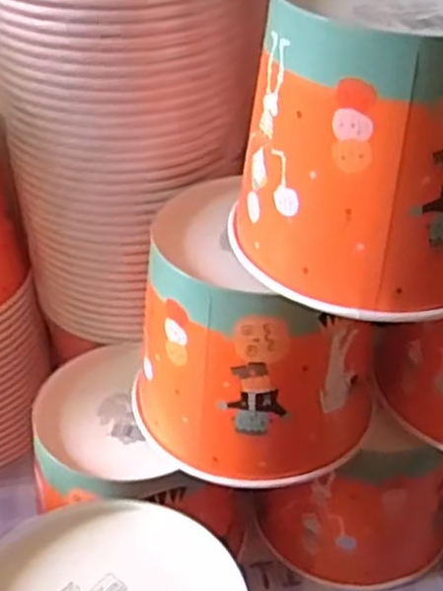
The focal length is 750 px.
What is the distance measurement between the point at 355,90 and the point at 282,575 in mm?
387

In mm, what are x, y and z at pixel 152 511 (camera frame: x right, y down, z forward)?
(-34, 106, 367)

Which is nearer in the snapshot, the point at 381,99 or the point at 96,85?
the point at 381,99

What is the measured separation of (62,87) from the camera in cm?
45.0

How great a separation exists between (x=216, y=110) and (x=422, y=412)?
240mm

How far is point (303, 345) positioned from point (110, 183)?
172mm

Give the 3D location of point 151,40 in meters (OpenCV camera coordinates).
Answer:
(-0.040, -0.146, 0.435)

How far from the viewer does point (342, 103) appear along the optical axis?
0.327 meters

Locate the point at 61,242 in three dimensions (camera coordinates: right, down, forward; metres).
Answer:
(-0.111, -0.037, 0.529)

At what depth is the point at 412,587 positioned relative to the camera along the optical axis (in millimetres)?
558

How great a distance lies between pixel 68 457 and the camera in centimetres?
48.9

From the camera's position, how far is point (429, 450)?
487 millimetres

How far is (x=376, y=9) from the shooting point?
14.49 inches

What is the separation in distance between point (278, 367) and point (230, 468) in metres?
0.081

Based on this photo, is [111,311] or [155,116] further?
[111,311]

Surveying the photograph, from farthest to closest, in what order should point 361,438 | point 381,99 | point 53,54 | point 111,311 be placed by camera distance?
1. point 111,311
2. point 361,438
3. point 53,54
4. point 381,99

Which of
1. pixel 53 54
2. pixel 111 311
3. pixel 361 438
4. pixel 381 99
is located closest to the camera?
pixel 381 99

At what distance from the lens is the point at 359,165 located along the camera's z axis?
0.336m

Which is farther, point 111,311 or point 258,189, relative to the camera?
point 111,311

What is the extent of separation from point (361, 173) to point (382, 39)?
5.8cm

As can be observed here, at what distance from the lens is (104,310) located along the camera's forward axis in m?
0.550

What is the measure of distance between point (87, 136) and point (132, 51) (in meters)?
0.061

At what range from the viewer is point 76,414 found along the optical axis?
1.709ft
